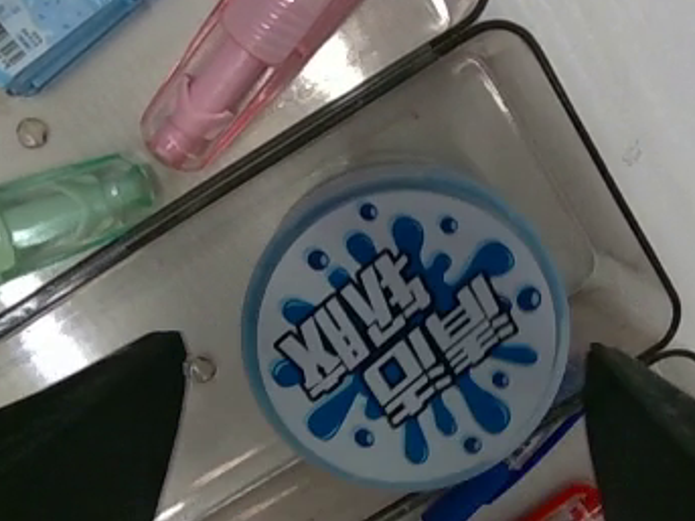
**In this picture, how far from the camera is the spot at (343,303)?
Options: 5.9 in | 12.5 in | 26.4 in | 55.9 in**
5.9 in

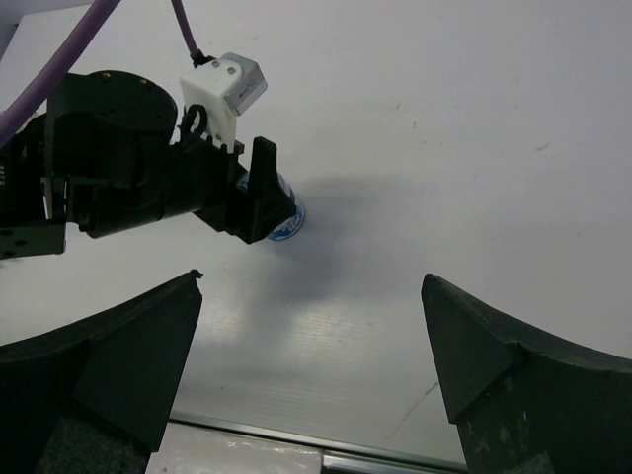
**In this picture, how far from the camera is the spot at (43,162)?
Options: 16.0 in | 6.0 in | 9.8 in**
9.8 in

